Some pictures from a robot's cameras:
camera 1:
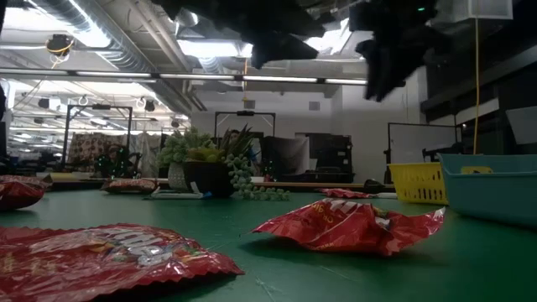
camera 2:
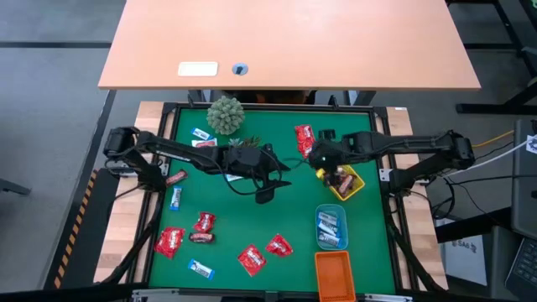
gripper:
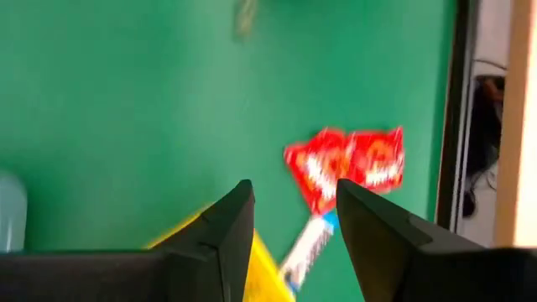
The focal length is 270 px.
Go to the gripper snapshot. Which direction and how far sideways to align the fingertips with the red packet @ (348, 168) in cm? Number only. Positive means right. +7.7
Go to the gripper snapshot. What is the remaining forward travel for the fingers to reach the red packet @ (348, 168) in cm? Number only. 17.4
